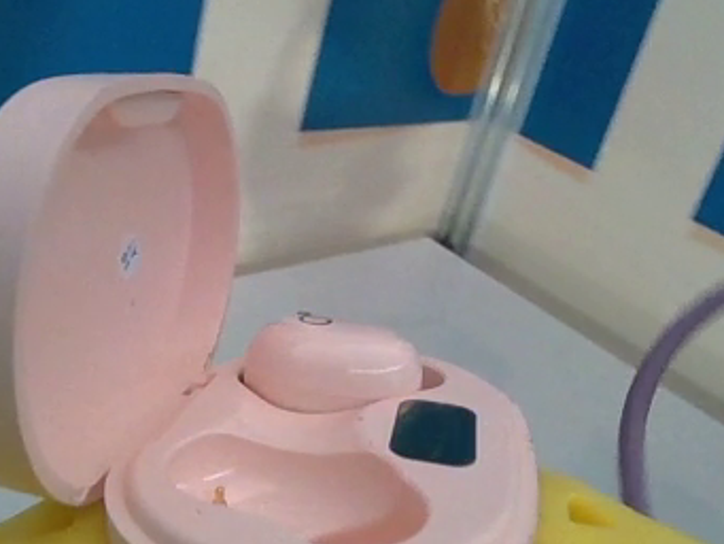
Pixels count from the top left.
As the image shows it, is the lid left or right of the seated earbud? left
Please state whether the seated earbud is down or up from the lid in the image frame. down
